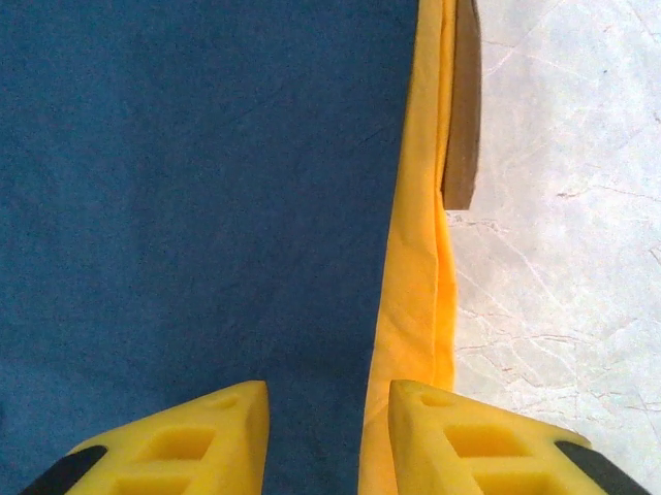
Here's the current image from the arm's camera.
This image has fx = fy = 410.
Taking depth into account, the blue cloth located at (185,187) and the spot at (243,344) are 5.2 cm apart.
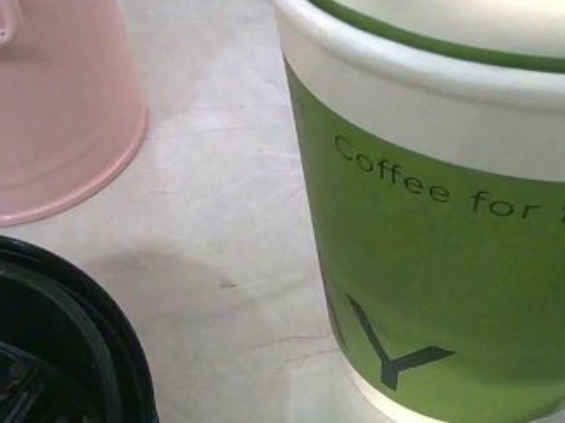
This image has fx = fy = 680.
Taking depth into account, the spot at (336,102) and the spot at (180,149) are 14.8 cm apart.
